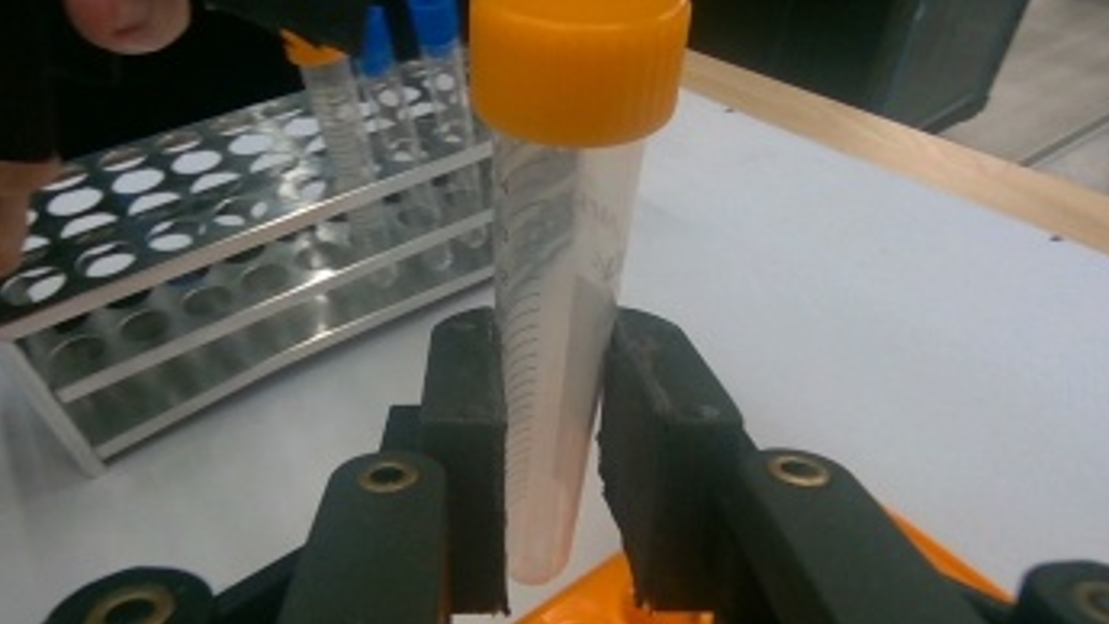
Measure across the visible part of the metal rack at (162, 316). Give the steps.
True size ≈ 17.4 cm
Edges: (2, 358), (445, 137)
Apparent size = √((445 − 2)² + (358 − 137)²) = 495 px
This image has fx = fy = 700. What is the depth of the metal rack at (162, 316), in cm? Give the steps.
Depth = focal length × true size / apparent size = 700 × 17.4 / 495 = 24.6 cm
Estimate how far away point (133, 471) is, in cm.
26.0
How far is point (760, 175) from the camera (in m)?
0.390
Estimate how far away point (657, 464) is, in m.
0.080
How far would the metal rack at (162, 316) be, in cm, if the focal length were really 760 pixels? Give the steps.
Depth = focal length × true size / apparent size = 760 × 17.4 / 495 = 26.7 cm
